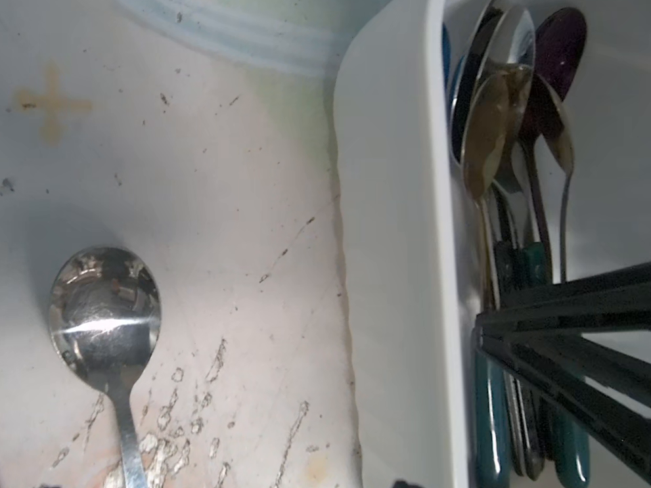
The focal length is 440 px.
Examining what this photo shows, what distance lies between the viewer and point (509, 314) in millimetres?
199

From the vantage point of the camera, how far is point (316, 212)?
18.8cm

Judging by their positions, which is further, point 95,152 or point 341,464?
point 341,464

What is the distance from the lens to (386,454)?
0.578 ft

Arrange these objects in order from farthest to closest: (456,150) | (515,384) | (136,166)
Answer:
1. (515,384)
2. (456,150)
3. (136,166)

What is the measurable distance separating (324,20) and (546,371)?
0.150 m

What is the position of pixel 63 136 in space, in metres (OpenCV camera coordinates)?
(-0.088, -0.034, 0.133)

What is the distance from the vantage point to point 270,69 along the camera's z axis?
6.82 inches

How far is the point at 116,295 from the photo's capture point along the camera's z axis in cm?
12.6

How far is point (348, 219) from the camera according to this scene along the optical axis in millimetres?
182

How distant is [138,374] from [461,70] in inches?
6.52

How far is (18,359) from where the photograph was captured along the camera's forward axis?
12.9cm

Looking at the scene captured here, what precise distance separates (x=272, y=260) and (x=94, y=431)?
0.088 meters

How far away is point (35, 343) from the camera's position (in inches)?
5.17

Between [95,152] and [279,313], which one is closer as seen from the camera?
[95,152]

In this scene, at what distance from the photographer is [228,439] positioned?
0.172 m

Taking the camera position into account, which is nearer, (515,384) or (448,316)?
(448,316)

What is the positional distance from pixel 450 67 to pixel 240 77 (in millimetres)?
88

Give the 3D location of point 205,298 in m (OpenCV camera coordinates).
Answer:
(-0.046, 0.020, 0.164)

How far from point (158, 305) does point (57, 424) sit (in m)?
0.052

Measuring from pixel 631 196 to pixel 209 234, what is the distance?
0.657 feet

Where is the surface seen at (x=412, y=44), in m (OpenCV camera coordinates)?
(0.023, -0.053, 0.132)

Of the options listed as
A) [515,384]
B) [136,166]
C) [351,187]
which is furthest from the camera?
[515,384]
